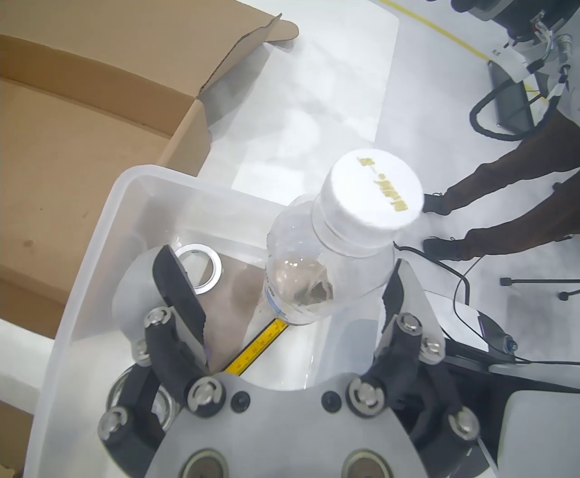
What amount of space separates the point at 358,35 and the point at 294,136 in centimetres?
25.8

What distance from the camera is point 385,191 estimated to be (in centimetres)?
7.3

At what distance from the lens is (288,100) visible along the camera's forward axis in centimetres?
28.9

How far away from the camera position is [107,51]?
0.18m

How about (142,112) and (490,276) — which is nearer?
(142,112)

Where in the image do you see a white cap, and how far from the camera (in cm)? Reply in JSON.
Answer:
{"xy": [374, 194], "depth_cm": 7.2}

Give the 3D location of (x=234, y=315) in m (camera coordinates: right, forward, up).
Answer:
(-0.052, 0.221, -0.069)

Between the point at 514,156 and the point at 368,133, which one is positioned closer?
the point at 368,133

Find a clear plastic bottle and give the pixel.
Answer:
(316, 275)

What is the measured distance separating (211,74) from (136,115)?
10.4cm

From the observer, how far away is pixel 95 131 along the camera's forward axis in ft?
0.73

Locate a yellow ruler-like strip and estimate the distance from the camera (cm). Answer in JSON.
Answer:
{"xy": [258, 343], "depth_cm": 21.1}

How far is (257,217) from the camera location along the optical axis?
0.17 metres

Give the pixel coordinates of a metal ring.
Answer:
[198, 267]

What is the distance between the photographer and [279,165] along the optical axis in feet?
0.87

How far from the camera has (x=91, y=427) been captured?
6.82 inches

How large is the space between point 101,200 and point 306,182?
224mm

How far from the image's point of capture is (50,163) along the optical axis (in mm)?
206

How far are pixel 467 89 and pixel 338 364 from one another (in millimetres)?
2217

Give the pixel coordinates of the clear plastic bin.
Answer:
(91, 253)

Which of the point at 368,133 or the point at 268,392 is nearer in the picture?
the point at 268,392

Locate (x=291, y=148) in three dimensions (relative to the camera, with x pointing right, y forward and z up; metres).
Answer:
(0.008, 0.275, 0.127)
